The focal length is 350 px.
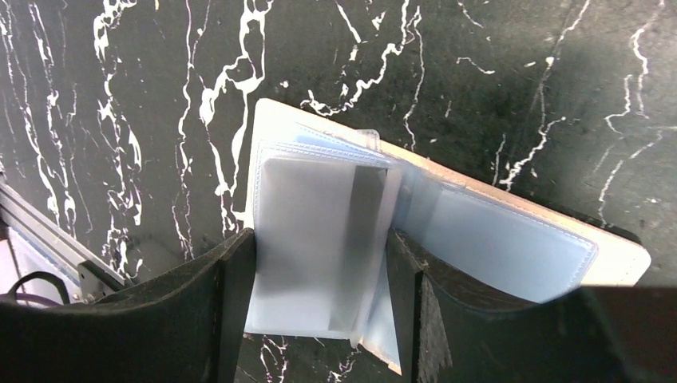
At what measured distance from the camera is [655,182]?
10.2 cm

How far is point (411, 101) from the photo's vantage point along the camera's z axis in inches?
5.24

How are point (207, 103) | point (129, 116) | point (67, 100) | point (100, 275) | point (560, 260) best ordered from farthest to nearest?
point (100, 275) → point (67, 100) → point (129, 116) → point (207, 103) → point (560, 260)

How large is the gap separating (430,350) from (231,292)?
6.1cm

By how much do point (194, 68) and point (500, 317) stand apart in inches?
7.71

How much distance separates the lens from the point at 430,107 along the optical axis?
0.13 metres

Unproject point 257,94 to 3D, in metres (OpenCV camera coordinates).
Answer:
(-0.041, -0.050, 0.171)

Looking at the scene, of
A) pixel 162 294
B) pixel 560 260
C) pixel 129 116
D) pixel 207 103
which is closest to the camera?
pixel 162 294

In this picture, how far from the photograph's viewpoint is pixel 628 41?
0.317 feet

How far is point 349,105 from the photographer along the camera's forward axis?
0.15 metres

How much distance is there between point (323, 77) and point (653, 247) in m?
0.13

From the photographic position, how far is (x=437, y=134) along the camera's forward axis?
5.18 inches

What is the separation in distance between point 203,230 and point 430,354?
18.7cm

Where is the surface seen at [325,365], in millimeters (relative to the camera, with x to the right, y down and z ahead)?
(-8, 100, 204)

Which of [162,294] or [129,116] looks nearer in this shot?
[162,294]

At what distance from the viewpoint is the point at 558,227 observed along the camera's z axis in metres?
0.12

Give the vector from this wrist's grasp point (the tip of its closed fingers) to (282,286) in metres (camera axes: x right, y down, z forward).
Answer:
(-0.017, 0.023, 0.002)

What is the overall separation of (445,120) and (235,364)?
0.11 m

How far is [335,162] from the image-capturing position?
13.2cm

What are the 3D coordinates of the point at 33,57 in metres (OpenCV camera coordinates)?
(-0.254, -0.114, 0.284)

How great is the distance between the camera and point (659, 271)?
0.354ft

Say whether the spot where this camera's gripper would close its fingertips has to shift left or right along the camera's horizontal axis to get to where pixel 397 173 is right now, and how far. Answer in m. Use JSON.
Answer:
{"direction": "right", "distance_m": 0.031}

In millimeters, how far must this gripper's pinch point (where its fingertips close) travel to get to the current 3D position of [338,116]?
52

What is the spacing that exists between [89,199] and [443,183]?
1.037ft

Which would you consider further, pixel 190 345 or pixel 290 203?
pixel 290 203

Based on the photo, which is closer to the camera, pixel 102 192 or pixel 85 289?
pixel 102 192

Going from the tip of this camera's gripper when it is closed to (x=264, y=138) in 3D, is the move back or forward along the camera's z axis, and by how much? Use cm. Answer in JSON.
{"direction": "forward", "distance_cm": 2.8}
